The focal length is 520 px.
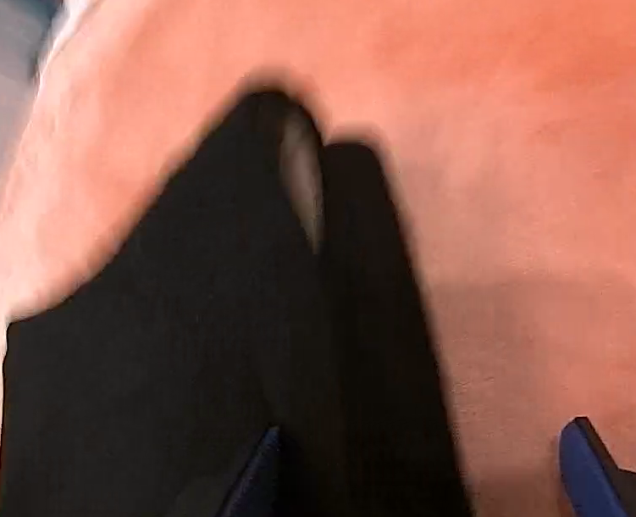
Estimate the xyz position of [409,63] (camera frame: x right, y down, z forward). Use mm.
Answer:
(41, -94, 236)

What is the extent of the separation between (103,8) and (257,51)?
2.558 ft

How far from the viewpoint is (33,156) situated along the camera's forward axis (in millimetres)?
780

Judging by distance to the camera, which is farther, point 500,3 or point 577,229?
point 500,3

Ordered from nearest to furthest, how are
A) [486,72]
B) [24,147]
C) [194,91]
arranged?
[486,72] < [194,91] < [24,147]

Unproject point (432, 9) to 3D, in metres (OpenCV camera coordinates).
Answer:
(0.053, -0.129, 0.243)

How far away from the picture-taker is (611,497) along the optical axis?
79mm

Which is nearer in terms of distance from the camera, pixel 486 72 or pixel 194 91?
pixel 486 72

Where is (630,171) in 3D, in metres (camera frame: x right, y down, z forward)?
(0.100, -0.031, 0.147)

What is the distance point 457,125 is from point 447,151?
0.50 inches

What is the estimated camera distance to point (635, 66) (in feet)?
0.52

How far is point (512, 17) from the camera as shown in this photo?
8.10 inches

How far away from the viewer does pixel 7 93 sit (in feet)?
6.35

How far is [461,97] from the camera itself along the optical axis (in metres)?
0.21

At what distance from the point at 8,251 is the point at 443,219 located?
70.1cm

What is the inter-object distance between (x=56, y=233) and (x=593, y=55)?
52.5 cm

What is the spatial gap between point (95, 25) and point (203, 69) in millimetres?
664

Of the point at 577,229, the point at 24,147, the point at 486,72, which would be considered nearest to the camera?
the point at 577,229

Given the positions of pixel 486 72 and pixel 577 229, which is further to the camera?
pixel 486 72

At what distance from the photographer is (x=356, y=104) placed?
0.25 m

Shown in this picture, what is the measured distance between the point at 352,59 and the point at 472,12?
0.07 meters

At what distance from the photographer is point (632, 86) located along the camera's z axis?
15.6cm

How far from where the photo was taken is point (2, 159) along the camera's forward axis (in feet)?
5.87
